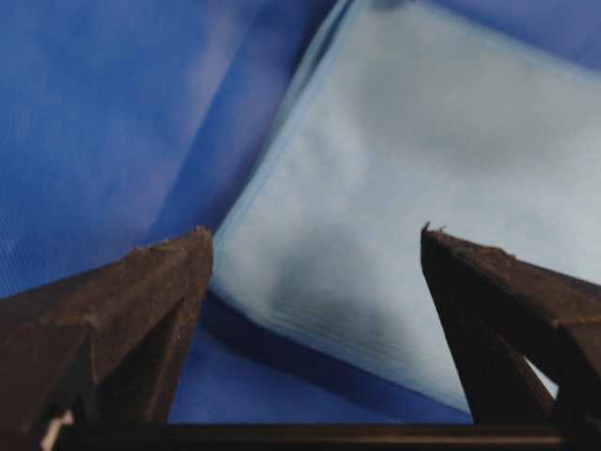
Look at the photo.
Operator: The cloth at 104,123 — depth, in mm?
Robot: 218 millimeters
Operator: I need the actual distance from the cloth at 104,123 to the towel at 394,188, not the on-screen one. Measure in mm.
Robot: 107 millimeters
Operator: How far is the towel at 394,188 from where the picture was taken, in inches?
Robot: 8 inches
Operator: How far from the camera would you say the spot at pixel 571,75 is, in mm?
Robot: 234 millimeters
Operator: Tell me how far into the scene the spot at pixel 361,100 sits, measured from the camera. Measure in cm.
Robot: 22 centimeters
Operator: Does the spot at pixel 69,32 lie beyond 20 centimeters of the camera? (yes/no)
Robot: yes
